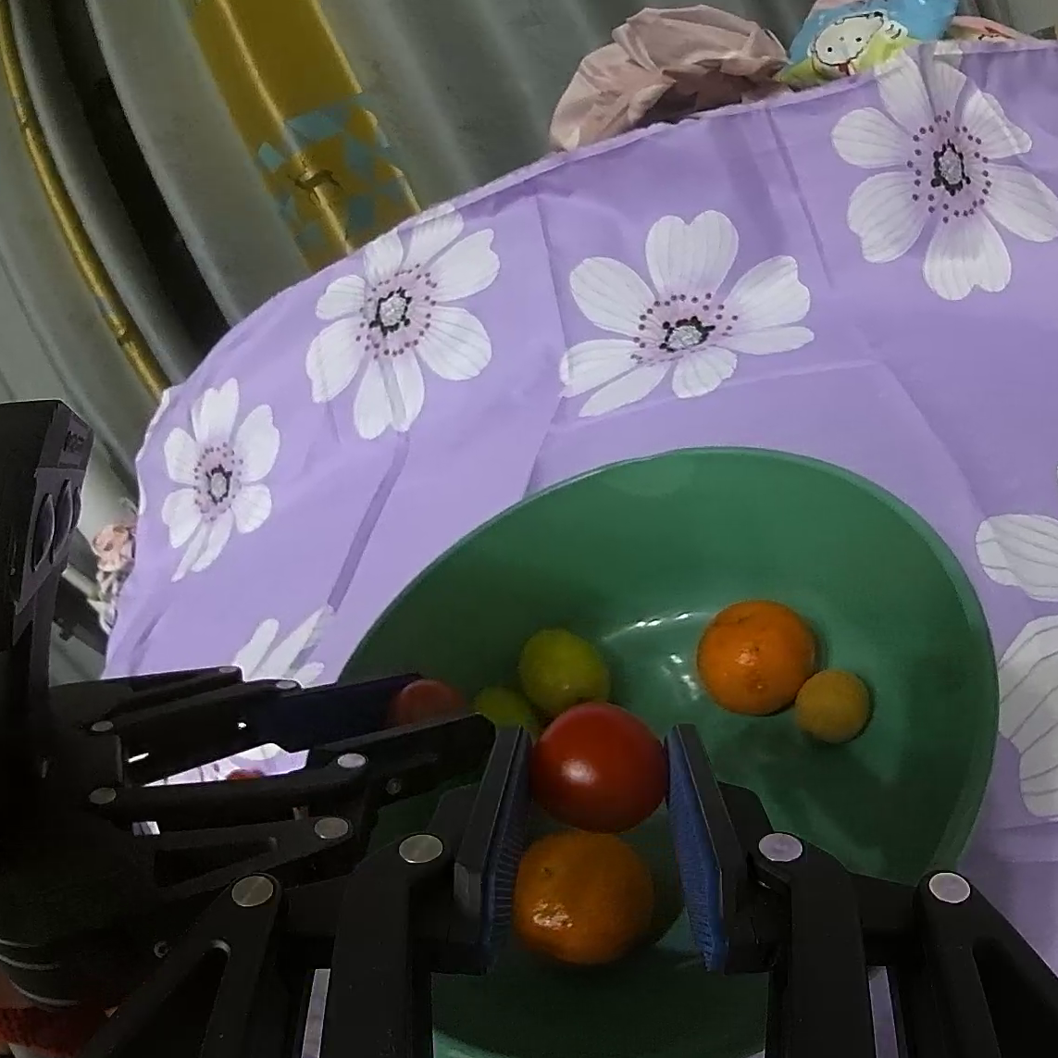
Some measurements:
Stretching a string straight from the camera to each, which of the red fruit at [598, 776] or the small yellow fruit at [834, 704] needs less string?
A: the small yellow fruit B: the red fruit
B

To hide the small yellow fruit at [834, 704], which half of the photo should you cover, the right or left?
A: right B: left
A

To push the red fruit at [598, 776] away from the small yellow fruit at [834, 704], should I put my hand on the right or left side of the red fruit at [598, 776], as seen from the camera?
A: left B: right
B

If the rule is 'grab the red fruit at [598, 776] unless it is farther from the camera than the small yellow fruit at [834, 704]', should the red fruit at [598, 776] be grabbed?
A: yes B: no
A

